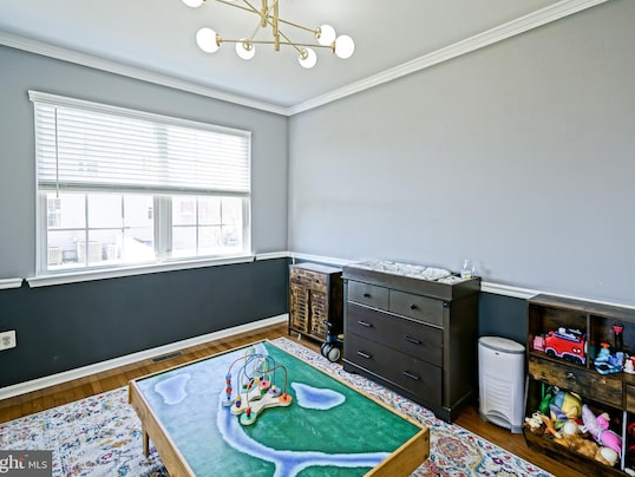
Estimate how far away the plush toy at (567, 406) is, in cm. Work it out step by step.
Opposite edges: (549, 405), (581, 405)
Actual size ≈ 19.0 cm
Apparent size = 581 - 549 = 32 px
Focal length ≈ 340 px
Depth = focal length × actual size / apparent size = 340 × 19.0 / 32 = 201.9 cm
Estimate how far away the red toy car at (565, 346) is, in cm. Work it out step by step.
Opposite edges: (544, 346), (586, 346)
Actual size ≈ 24.4 cm
Apparent size = 586 - 544 = 42 px
Depth = focal length × actual size / apparent size = 340 × 24.4 / 42 = 197.5 cm
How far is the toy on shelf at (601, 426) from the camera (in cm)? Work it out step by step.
Opposite edges: (586, 404), (613, 450)
Actual size ≈ 29.0 cm
Apparent size = √((613 - 586)² + (450 - 404)²) = 53 px
Depth = focal length × actual size / apparent size = 340 × 29.0 / 53 = 186.0 cm
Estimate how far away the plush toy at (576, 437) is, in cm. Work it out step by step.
Opposite edges: (560, 429), (598, 449)
Actual size ≈ 23.7 cm
Apparent size = √((598 - 560)² + (449 - 429)²) = 43 px
Depth = focal length × actual size / apparent size = 340 × 23.7 / 43 = 187.4 cm
